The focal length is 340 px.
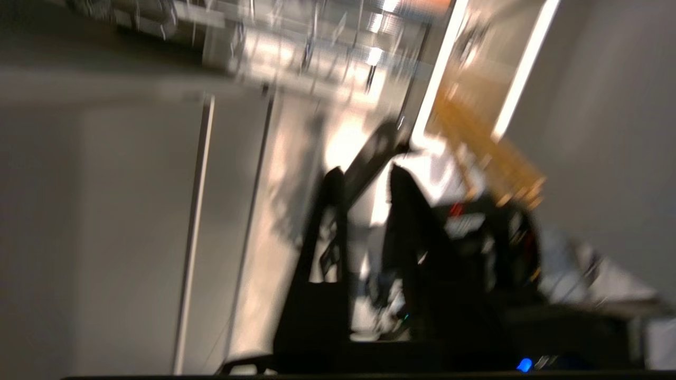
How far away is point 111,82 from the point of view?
0.28 m
